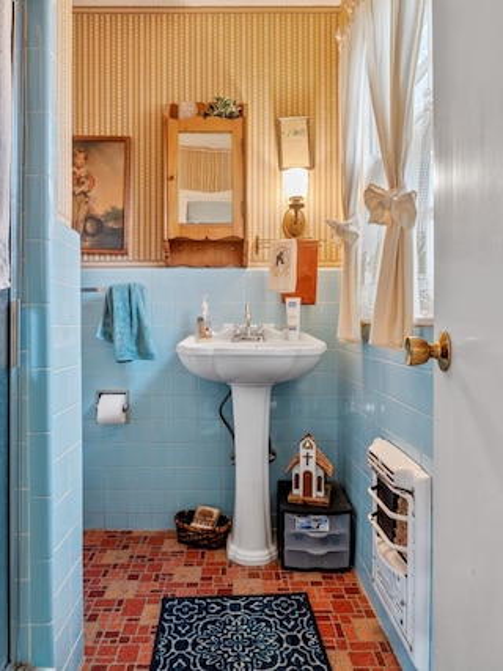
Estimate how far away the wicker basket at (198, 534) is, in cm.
224.8
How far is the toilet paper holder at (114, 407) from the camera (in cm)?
244.5
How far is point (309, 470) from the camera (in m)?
2.113
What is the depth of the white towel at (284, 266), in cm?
232.2
